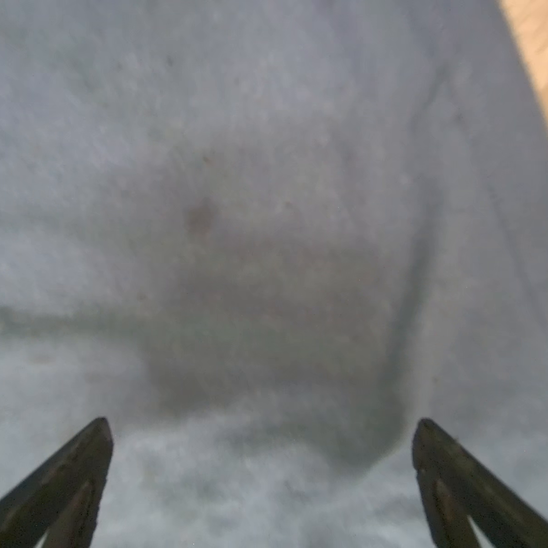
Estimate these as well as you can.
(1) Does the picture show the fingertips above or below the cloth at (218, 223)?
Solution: below
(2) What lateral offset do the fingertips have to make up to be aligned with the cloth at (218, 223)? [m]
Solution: left by 0.015 meters
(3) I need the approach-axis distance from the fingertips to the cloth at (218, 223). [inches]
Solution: 1.8 inches
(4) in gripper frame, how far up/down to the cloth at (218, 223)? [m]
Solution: up by 0.051 meters
